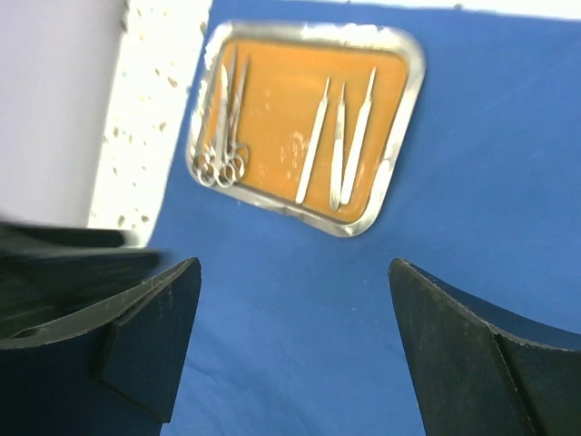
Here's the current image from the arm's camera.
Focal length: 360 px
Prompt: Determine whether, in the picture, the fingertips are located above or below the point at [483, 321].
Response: Above.

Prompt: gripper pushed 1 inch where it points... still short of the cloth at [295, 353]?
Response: Yes.

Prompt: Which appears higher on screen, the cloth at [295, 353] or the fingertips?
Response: The fingertips.

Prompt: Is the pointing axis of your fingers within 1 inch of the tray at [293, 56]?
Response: No.

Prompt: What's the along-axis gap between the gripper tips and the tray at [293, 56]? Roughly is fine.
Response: Approximately 11 inches.

